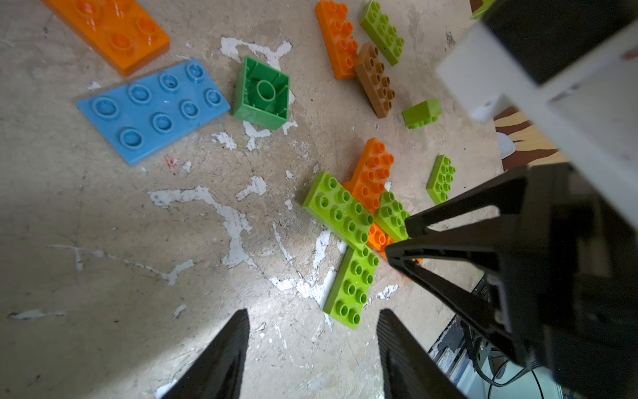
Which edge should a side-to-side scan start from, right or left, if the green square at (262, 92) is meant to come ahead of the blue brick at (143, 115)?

Right.

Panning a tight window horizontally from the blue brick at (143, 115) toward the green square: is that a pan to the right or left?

Right.

